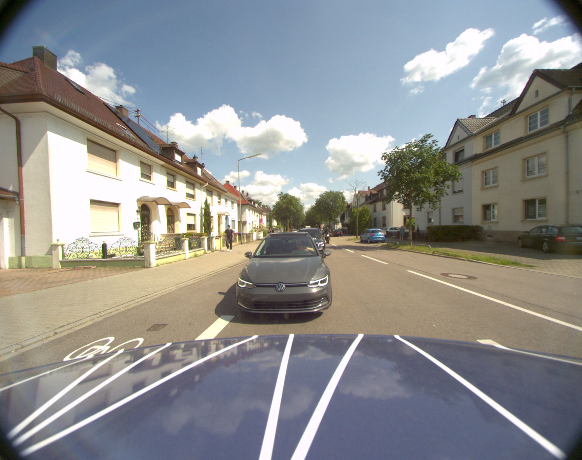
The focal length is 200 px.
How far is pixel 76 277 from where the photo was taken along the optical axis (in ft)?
22.9

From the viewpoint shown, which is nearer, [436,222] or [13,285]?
[13,285]

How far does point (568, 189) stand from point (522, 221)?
10.2 feet

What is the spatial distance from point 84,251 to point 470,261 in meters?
16.4

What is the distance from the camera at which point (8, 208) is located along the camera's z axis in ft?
25.9

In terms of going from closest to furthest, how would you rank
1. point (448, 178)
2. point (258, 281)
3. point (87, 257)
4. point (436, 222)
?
point (258, 281)
point (87, 257)
point (448, 178)
point (436, 222)

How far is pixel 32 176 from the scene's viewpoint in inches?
308

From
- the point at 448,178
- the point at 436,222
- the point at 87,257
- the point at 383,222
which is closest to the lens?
the point at 87,257

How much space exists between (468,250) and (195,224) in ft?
71.1

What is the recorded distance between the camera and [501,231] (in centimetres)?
1649

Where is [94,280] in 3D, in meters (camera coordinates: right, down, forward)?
(-6.45, 1.56, 6.66)

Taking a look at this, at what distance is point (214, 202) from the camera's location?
23794mm

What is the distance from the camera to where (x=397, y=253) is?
13.4 m

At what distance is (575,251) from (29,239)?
23.3m

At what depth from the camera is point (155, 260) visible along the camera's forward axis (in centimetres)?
833

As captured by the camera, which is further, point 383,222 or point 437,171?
point 383,222

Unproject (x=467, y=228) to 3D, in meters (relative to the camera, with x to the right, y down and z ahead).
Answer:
(15.67, -0.36, 18.23)

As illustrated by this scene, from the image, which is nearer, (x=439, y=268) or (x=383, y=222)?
(x=439, y=268)

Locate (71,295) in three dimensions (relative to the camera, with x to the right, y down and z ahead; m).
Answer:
(-5.55, 1.60, 5.15)

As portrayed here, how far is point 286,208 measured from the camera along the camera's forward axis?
27.9m

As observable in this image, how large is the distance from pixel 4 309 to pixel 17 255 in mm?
6001

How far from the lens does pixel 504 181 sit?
16196 mm

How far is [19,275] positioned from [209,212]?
13.2 metres
